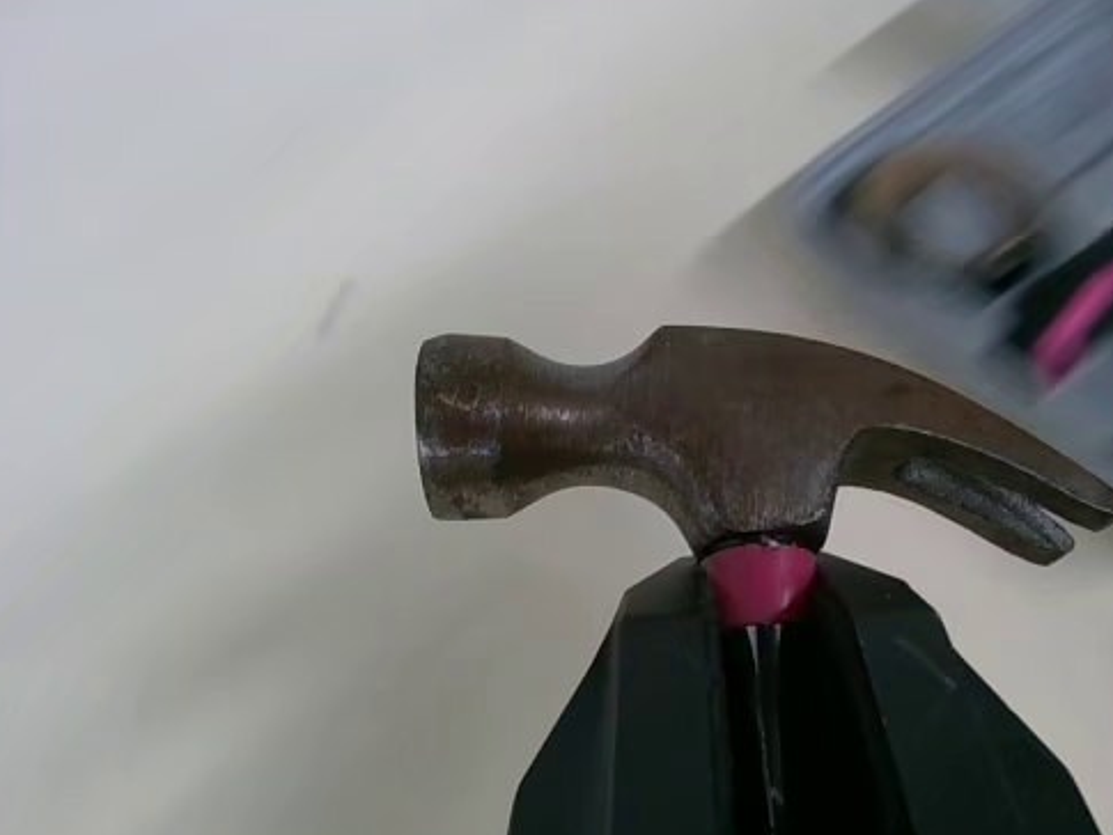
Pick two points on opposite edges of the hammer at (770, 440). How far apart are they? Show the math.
Physical size ~ 3.1 cm
Edges: (760, 621), (776, 332)
Size in the image = sqrt((776 - 760)**2 + (621 - 332)**2) = 289 px
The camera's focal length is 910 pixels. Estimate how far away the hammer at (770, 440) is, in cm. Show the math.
Depth = focal length * physical size / size in the image = 910 * 3.1 / 289 = 9.8 cm
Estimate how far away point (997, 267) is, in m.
0.197
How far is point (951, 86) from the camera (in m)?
0.223
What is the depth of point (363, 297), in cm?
24.0
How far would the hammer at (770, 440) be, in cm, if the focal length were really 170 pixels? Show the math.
Depth = focal length * physical size / size in the image = 170 * 3.1 / 289 = 1.8 cm
